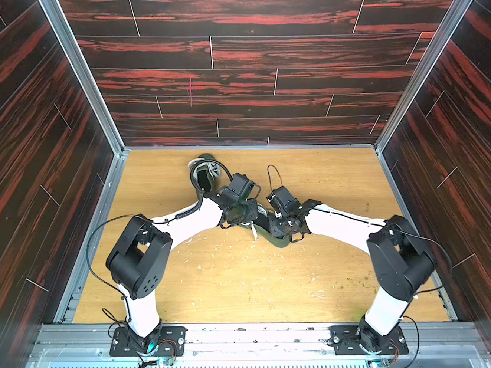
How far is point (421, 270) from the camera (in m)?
0.48
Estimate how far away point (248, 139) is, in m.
1.22
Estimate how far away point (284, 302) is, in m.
0.82
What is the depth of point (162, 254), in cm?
47.5
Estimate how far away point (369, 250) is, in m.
0.49
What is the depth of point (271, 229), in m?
0.84
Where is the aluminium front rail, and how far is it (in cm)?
(308, 341), 76.5 cm
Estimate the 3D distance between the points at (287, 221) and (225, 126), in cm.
59.7
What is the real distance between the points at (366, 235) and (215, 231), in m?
0.56
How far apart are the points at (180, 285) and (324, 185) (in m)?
0.65
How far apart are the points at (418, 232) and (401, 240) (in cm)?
60.8
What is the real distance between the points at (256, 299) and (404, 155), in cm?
80.3
